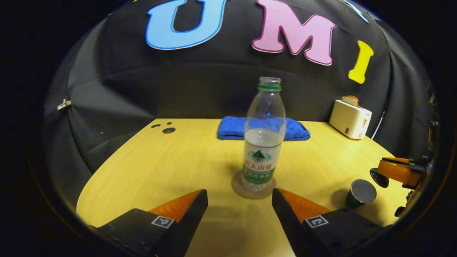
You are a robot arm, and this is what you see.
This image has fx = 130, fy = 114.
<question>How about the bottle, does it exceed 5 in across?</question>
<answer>no</answer>
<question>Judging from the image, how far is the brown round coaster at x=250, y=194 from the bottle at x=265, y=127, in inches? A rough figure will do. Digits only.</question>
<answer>6</answer>
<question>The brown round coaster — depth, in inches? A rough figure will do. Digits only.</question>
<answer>9</answer>
